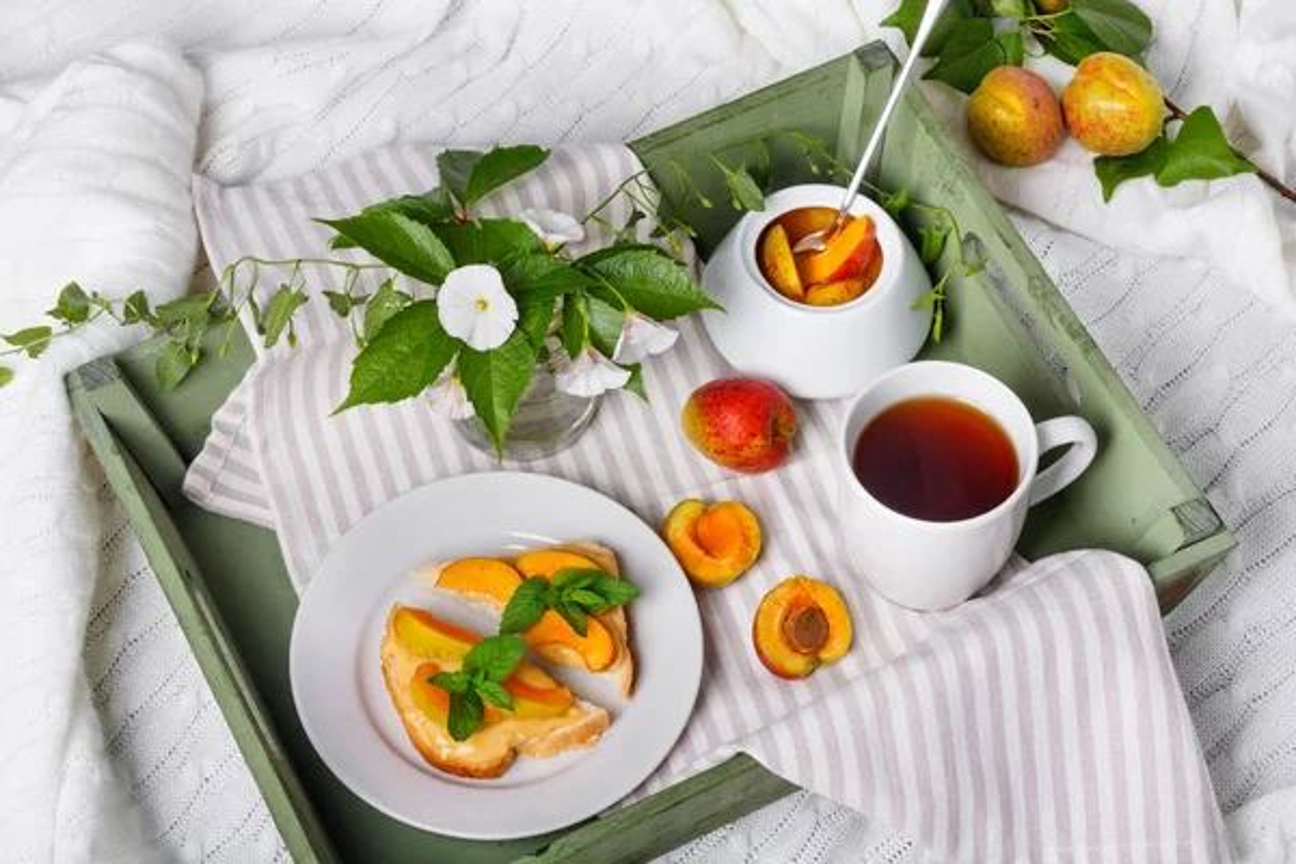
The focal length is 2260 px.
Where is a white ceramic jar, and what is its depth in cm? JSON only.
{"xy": [815, 329], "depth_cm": 110.8}
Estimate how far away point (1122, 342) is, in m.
1.22
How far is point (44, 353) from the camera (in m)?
1.12
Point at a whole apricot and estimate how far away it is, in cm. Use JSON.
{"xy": [741, 424], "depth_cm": 110.9}
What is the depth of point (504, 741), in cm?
104.1
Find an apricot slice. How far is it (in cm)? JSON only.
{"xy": [800, 627], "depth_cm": 107.6}
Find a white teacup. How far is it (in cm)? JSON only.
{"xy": [966, 541], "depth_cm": 103.3}
